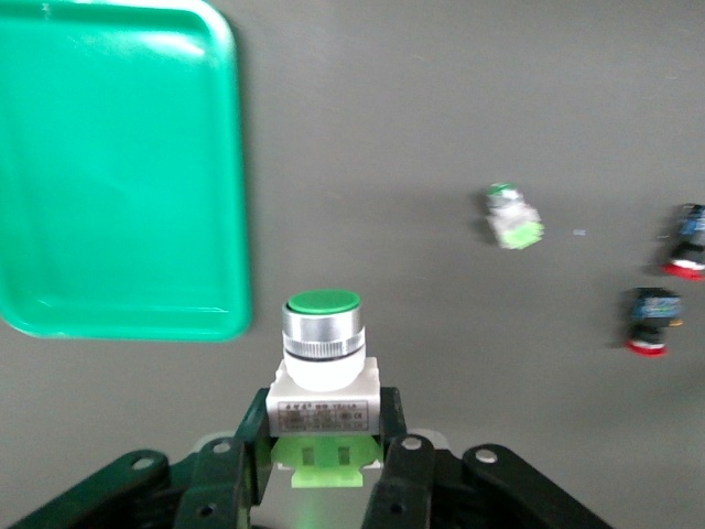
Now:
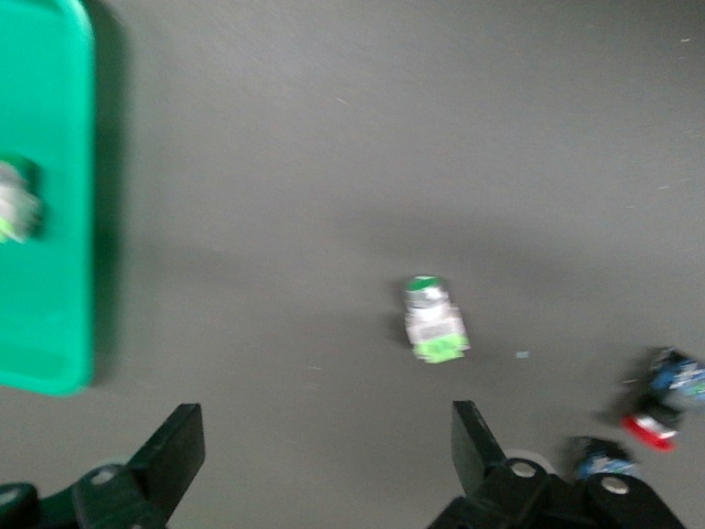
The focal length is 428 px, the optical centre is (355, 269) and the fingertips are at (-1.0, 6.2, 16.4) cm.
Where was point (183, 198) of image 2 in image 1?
[302, 161]
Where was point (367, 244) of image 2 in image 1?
[451, 168]
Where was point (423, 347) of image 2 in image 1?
[508, 237]
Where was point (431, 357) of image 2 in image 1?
[515, 244]
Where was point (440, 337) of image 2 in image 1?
[520, 226]
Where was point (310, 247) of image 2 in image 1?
[406, 179]
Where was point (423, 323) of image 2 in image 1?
[505, 218]
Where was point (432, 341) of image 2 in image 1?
[514, 231]
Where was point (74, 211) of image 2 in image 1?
[228, 198]
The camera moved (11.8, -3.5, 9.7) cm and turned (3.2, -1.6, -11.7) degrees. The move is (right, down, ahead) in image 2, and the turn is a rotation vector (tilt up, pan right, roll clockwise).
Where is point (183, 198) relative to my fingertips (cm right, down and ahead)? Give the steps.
Match in image 1: (302, 161)
Lens distortion: small
Without the rotation = (302, 161) rotated by (-3.2, 1.6, 11.7) degrees = (335, 179)
Shift in x = 335 − 183 = 152 px
Pixels from centre = 335 − 355 = -20 px
Depth = (focal length × move right − pixels from centre × move ahead) / shift = (428 × 11.8 − (-20) × 9.7) / 152 = (5050.4 − (-194)) / 152 = 5244.4 / 152 = 34.5 cm
Right of the camera = (x − centre x) × depth / focal length = (183 − 355) × 34.5 / 428 = -13.9 cm
Down from the camera = (y − centre y) × depth / focal length = (198 − 269) × 34.5 / 428 = -5.7 cm
Offset = (right, down, depth) − fingertips = (-13.9, -5.7, 34.5) − (-1.0, 6.2, 16.4) = (-12.9, -11.9, 18.1) cm
Between the fingers? no
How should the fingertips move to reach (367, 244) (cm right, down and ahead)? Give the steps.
Match in image 1: (451, 168)
Lens distortion: small
Without the rotation = (451, 168) rotated by (-3.2, 1.6, 11.7) degrees = (479, 215)
Shift in x = 479 − 367 = 112 px
Pixels from centre = 479 − 355 = 124 px
Depth = (focal length × move right − pixels from centre × move ahead) / shift = (428 × 11.8 − 124 × 9.7) / 112 = (5050.4 − 1202.8) / 112 = 3847.6 / 112 = 34.4 cm
Right of the camera = (x − centre x) × depth / focal length = (367 − 355) × 34.4 / 428 = 1.0 cm
Down from the camera = (y − centre y) × depth / focal length = (244 − 269) × 34.4 / 428 = -2.0 cm
Offset = (right, down, depth) − fingertips = (1.0, -2.0, 34.4) − (-1.0, 6.2, 16.4) = (2.0, -8.2, 18.0) cm
Between the fingers? no
